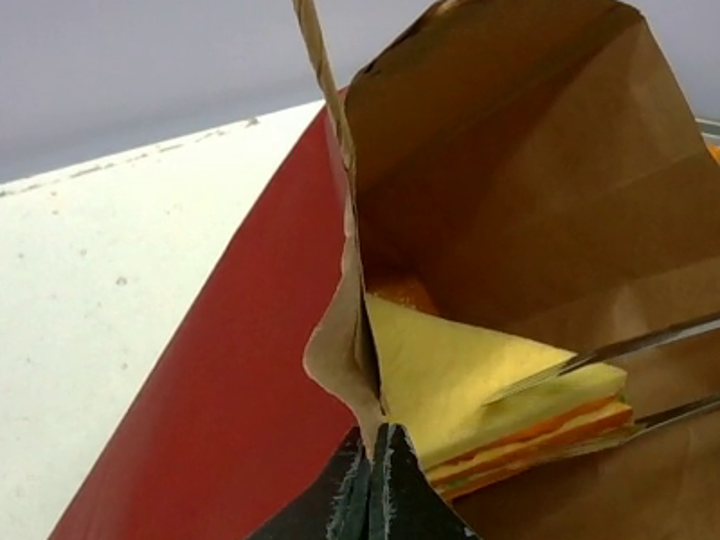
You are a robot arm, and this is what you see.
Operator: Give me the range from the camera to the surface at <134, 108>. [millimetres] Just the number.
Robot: 675
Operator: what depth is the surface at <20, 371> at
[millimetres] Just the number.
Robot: 472
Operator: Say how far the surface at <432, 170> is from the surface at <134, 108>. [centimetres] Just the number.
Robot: 40.7
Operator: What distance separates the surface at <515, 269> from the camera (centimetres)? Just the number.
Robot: 37.7
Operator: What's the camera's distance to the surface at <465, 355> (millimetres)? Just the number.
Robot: 339
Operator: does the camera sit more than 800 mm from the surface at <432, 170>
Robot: no
